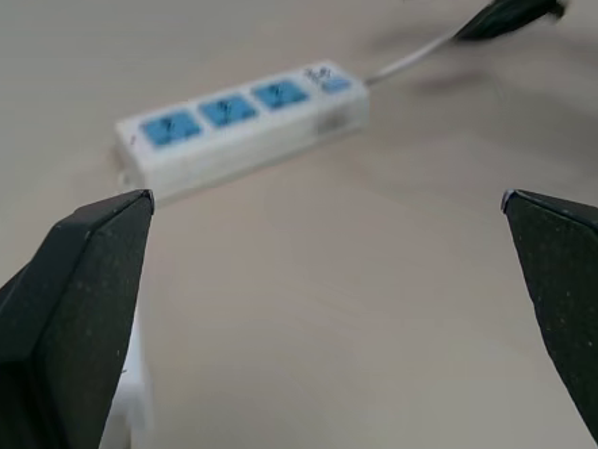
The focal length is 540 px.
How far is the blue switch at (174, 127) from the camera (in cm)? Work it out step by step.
True size ≈ 3.2 cm
Endpoints: (148, 136), (194, 121)
Size in the image = √((194 − 148)² + (136 − 121)²) = 48 px
Distance = focal length × true size ÷ size in the image = 540 × 3.2 ÷ 48 = 36.0 cm
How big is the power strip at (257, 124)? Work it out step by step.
True size ≈ 17.8 cm
Endpoints: (126, 166), (367, 90)
Size in the image = √((367 − 126)² + (166 − 90)²) = 253 px
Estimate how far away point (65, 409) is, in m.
0.064
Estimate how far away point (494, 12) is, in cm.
38.3
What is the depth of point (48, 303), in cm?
6.3
